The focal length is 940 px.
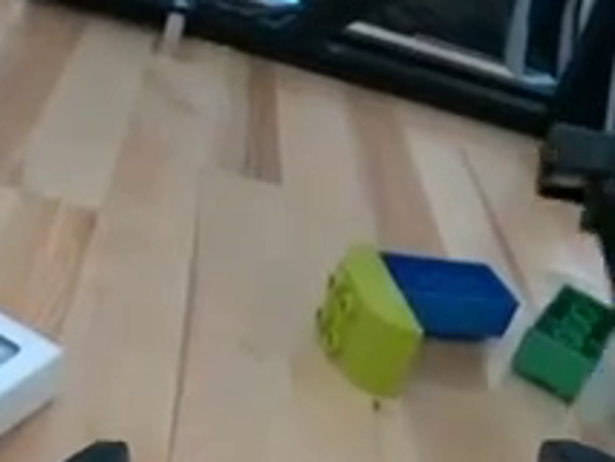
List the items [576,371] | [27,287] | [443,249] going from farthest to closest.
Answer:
[443,249] → [576,371] → [27,287]

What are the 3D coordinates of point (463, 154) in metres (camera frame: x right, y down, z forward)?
(0.105, -0.051, 0.648)

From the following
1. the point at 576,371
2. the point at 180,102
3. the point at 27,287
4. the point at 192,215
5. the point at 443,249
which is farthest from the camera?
the point at 180,102

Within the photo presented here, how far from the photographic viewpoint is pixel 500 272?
0.50 m

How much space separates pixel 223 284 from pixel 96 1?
1.112 feet

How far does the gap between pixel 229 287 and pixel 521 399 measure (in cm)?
13.2

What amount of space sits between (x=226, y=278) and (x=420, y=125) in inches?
11.91

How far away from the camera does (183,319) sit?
367 mm

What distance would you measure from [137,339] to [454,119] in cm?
42.1

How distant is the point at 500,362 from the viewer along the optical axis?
1.364ft

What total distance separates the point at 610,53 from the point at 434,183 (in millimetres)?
216

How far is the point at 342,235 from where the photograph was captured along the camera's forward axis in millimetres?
479

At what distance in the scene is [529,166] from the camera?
2.196ft

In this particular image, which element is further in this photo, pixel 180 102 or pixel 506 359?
pixel 180 102

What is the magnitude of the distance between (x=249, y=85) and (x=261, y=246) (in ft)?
0.72

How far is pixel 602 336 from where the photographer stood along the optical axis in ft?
1.38

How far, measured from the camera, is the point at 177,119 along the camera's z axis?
1.782 ft

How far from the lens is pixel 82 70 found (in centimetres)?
56.6

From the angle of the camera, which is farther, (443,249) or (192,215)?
(443,249)

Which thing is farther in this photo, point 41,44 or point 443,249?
point 41,44

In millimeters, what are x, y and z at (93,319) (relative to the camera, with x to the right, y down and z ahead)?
(-81, 33, 348)

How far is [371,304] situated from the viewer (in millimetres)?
357

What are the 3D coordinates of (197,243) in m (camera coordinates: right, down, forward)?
(-0.050, 0.006, 0.423)
